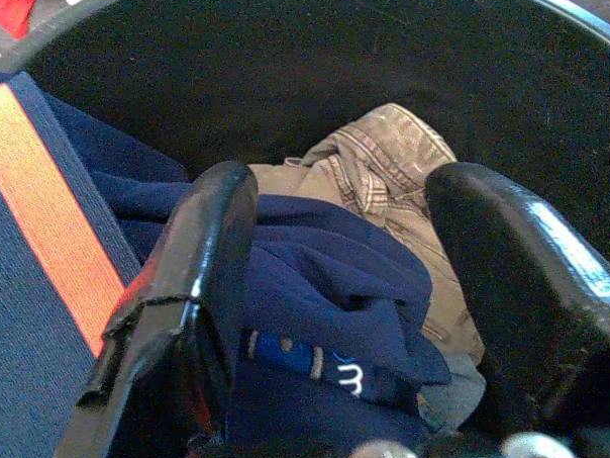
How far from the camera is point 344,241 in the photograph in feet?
0.567

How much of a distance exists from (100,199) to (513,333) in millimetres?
113

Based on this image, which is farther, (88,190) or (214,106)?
(214,106)

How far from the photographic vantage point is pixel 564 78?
0.196 meters

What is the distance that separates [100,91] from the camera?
0.654 feet

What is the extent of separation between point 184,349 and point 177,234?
0.020m

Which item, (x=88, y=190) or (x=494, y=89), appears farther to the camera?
(x=494, y=89)

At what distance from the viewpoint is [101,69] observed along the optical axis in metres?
0.193

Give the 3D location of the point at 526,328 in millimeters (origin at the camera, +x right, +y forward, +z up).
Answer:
(36, 66, -16)

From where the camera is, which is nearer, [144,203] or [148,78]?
[144,203]

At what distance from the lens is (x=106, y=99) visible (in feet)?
0.670

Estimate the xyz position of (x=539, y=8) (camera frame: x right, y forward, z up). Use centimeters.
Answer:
(10.4, 18.1, 9.8)

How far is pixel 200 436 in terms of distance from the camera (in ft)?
0.223

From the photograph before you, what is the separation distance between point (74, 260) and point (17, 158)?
0.131ft

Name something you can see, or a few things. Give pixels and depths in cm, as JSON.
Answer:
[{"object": "khaki garment", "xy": [383, 167], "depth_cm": 25.9}]

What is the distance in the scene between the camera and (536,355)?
65mm

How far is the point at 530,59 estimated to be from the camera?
0.661ft
